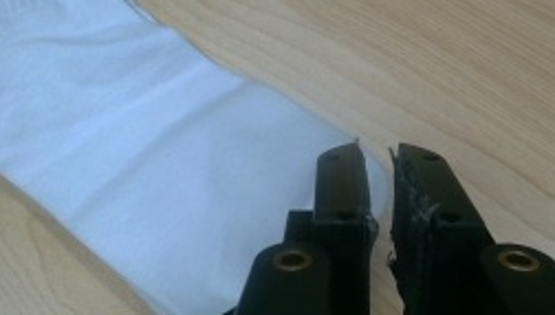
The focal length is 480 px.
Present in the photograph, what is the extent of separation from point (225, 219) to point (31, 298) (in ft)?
0.224

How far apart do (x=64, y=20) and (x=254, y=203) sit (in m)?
0.115

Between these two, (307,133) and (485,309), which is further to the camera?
(307,133)

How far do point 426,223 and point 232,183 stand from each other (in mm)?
106

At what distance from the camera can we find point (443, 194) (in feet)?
0.266

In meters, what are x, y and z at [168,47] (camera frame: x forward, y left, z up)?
(0.202, 0.044, 0.045)

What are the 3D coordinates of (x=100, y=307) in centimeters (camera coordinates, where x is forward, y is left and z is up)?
(16.4, 5.8, -5.0)

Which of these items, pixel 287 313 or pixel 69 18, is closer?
pixel 287 313

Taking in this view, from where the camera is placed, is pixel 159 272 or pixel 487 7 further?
pixel 487 7

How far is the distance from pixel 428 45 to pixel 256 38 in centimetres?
7.3

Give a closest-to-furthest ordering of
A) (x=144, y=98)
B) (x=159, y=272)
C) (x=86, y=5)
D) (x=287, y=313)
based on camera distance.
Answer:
(x=287, y=313), (x=159, y=272), (x=144, y=98), (x=86, y=5)

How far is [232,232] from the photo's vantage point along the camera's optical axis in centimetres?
16.8

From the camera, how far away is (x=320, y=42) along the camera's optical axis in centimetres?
20.3

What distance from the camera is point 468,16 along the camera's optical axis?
20.4cm

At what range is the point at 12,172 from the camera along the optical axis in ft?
0.608

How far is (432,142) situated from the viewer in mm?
181

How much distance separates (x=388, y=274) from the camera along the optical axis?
162 mm

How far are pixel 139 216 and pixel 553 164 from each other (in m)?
0.155

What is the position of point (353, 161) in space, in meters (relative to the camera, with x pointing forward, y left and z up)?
(0.097, -0.016, -0.001)

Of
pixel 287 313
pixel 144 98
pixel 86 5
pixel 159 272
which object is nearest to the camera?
pixel 287 313

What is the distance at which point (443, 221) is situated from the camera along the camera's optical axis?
0.075 m

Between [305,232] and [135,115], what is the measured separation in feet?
0.408

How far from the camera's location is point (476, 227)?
72 millimetres
